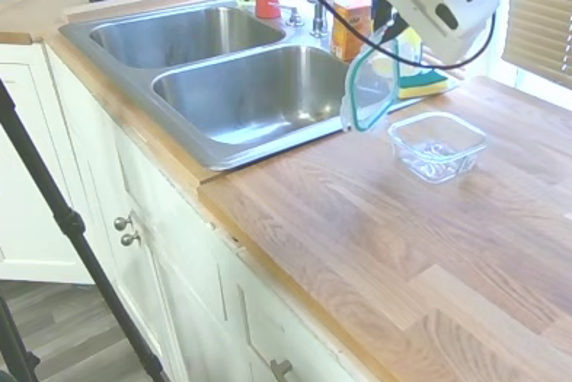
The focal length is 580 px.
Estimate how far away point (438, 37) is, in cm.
65.7
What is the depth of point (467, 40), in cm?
62.4
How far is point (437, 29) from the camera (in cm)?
65.2
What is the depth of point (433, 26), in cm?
65.4
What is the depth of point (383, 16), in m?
0.732
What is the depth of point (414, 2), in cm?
65.3
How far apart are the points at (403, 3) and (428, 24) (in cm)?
4.0
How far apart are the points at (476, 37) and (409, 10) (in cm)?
8.8
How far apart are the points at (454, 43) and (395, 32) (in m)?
0.127
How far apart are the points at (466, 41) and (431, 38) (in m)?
0.058
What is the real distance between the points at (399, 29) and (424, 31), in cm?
5.9
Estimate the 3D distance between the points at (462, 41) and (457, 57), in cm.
2.9
